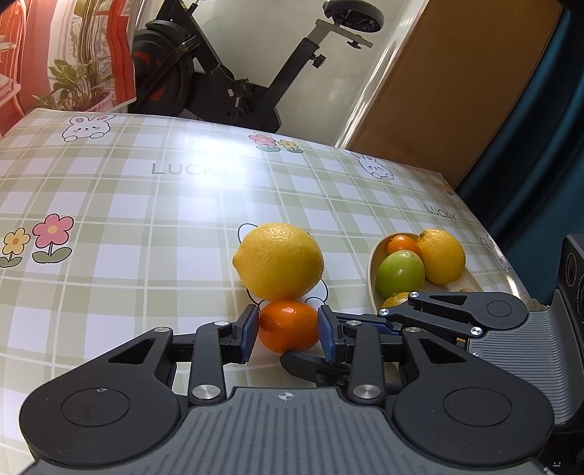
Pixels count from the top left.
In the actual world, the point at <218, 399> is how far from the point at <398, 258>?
About 202 mm, straight-line.

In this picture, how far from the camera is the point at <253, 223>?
Somewhere near 253 mm.

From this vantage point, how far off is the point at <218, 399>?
Estimated at 57 mm.

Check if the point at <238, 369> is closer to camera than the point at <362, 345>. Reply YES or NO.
NO

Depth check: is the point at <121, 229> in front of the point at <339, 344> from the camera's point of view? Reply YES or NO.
NO

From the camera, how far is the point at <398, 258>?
222 mm.

